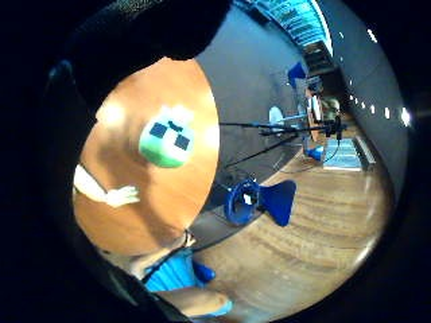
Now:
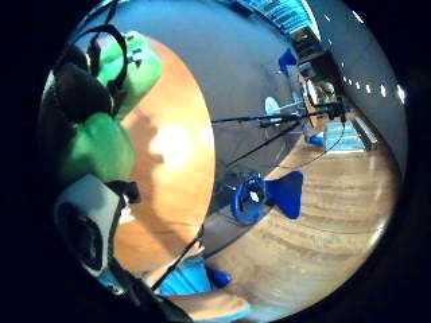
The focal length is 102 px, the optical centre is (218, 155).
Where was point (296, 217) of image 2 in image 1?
[285, 225]
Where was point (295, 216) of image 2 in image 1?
[284, 223]
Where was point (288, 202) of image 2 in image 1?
[279, 210]
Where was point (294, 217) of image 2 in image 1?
[282, 224]
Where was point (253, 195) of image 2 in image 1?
[247, 198]
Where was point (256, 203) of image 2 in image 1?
[248, 206]
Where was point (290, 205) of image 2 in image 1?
[280, 212]
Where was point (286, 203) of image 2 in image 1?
[276, 211]
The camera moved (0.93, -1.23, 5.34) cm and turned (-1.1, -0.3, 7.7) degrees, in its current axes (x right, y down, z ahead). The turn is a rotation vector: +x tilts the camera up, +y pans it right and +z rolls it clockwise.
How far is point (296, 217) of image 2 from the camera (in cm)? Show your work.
Match in image 1: (285, 225)
Lens distortion: too large to triangulate
Depth by eye: about 57.6 cm
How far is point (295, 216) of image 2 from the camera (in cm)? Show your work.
Match in image 1: (284, 223)
Lens distortion: too large to triangulate
Depth by eye: about 59.3 cm
